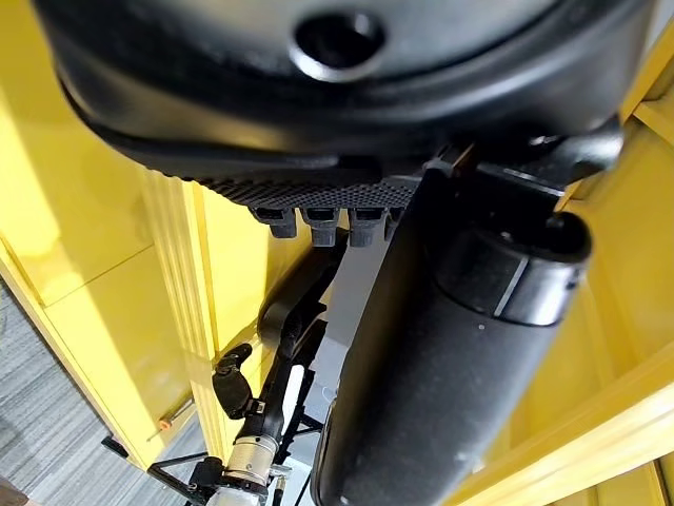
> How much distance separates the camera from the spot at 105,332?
27.1 in
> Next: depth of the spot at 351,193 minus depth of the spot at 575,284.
1.8 in
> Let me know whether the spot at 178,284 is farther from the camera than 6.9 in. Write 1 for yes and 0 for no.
1
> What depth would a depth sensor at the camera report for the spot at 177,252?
12.7 in
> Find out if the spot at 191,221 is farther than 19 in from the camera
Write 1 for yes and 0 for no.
0
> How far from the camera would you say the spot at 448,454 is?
3.0 in
